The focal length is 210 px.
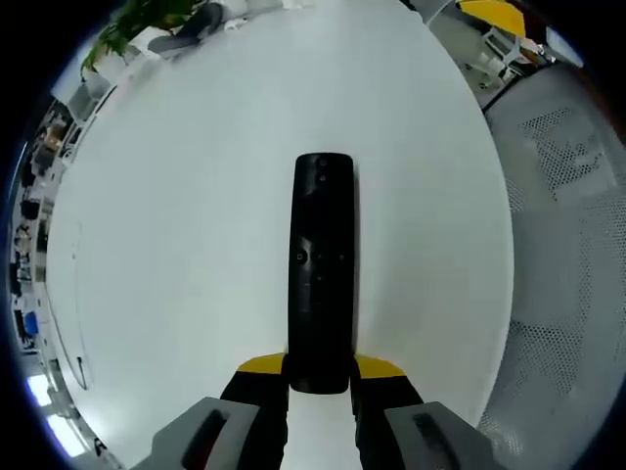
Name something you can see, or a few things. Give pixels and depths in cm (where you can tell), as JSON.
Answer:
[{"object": "grey mesh chair", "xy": [567, 245]}, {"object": "white table", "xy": [196, 196], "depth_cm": 13.6}, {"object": "long black remote control", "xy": [321, 269], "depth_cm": 10.8}]

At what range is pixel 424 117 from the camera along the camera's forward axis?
0.439 ft

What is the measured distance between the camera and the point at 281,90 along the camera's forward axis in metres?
0.143

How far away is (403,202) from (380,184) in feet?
0.064

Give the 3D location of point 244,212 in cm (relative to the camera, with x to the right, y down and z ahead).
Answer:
(-5.5, -2.7, 13.2)

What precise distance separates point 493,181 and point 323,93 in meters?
0.166

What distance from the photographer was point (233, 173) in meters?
0.136

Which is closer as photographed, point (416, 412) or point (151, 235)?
point (416, 412)

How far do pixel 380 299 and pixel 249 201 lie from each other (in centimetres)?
10.8

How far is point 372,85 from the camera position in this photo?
0.140 metres

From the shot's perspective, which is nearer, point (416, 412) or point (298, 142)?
point (416, 412)

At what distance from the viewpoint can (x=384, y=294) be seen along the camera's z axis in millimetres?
122

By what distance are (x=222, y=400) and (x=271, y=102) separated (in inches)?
8.11

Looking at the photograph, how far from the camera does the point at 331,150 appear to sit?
0.134 metres

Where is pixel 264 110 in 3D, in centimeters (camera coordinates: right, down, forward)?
(-5.1, -12.2, 14.1)

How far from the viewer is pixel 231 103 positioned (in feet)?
0.477

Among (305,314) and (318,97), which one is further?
(318,97)

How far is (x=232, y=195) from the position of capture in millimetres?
134
